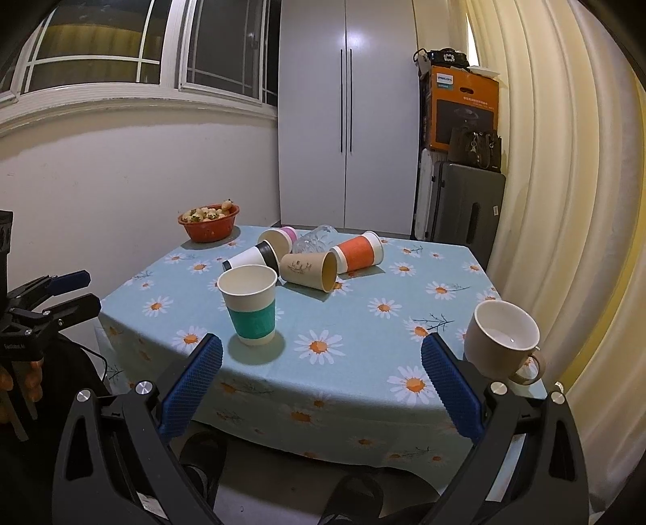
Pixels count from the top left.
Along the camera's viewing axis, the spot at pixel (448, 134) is 1131 millimeters out.
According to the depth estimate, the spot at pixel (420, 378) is 258 millimeters from the camera.
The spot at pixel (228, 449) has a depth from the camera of 498 millimeters.
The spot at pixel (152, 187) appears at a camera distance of 738 millimeters.
